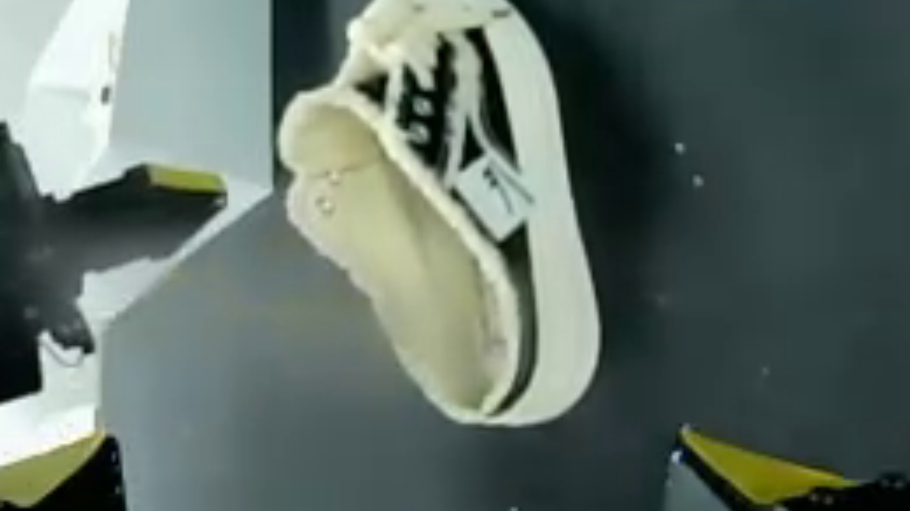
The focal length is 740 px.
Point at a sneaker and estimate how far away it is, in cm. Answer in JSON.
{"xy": [421, 155], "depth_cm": 30.5}
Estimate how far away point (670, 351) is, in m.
0.290
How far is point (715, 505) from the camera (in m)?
0.087
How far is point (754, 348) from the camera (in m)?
0.261
